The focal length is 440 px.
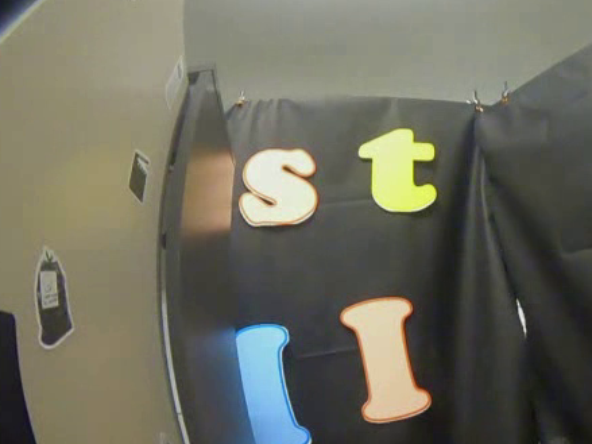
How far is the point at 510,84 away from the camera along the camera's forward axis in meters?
1.321

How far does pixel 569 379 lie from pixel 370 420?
468 millimetres

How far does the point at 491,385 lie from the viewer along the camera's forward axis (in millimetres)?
865

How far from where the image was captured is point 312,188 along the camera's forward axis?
44.37 inches

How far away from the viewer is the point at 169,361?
38.9 cm

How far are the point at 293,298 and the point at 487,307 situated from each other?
0.477 meters

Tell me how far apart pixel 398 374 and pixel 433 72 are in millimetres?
1150

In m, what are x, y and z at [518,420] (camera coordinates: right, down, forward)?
(0.483, 0.513, 0.788)

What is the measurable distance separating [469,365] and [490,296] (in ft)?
0.667

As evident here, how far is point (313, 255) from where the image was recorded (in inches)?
41.37

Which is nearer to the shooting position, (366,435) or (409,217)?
(366,435)

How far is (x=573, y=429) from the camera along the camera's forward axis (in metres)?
0.666

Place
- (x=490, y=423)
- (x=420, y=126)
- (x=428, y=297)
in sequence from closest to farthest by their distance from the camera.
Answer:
1. (x=490, y=423)
2. (x=428, y=297)
3. (x=420, y=126)

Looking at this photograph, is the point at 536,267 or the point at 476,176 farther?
the point at 476,176

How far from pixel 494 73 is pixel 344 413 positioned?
4.373 ft

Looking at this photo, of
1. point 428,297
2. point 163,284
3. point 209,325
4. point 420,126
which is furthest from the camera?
point 420,126

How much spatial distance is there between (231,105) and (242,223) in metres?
0.442

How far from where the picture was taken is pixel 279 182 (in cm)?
112.0

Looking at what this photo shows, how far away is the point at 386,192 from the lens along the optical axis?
113.7 centimetres

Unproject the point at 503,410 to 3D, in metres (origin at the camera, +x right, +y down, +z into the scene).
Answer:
(0.457, 0.493, 0.816)

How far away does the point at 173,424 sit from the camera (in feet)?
1.171

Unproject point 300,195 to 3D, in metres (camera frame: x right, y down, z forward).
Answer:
(0.007, -0.076, 1.115)

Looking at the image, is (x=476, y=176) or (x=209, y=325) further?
(x=476, y=176)
